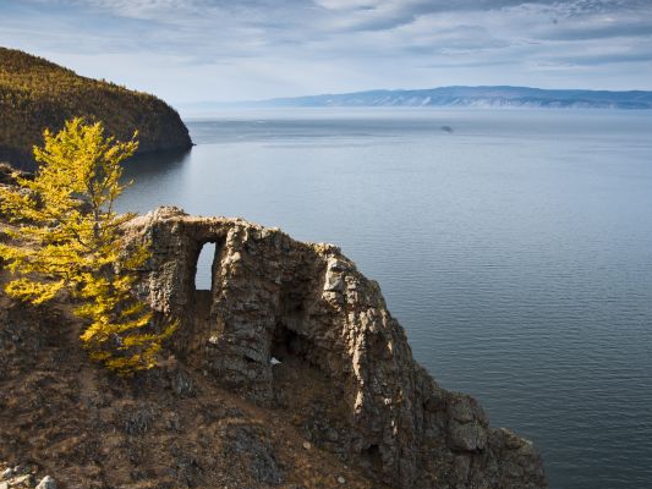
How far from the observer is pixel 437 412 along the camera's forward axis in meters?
41.6

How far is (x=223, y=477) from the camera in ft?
102

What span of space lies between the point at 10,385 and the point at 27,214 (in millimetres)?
9246

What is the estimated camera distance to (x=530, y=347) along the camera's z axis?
238ft

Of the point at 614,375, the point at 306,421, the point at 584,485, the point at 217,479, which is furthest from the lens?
the point at 614,375

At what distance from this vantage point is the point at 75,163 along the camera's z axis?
111ft

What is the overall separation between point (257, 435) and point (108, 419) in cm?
801

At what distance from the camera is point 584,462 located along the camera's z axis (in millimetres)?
53294

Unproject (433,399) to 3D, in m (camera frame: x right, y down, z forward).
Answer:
(7.55, 10.83, 41.49)

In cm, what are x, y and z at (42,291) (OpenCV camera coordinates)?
(-1561, 262, 3453)

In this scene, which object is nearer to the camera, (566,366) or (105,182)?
(105,182)

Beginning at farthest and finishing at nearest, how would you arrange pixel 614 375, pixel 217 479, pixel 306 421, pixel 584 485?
pixel 614 375 > pixel 584 485 > pixel 306 421 > pixel 217 479

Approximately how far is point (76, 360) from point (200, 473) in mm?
9477

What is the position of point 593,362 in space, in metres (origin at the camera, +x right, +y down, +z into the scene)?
(31.71, 14.00, 68.74)

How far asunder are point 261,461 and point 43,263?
16.2m

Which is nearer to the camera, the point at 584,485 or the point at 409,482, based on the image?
the point at 409,482

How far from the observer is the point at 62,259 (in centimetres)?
3297

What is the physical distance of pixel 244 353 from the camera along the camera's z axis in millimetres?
37760

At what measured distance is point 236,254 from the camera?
38.4m

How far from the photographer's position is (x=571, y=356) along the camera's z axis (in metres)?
70.2

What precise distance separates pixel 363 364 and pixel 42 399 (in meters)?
17.7

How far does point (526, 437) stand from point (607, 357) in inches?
790
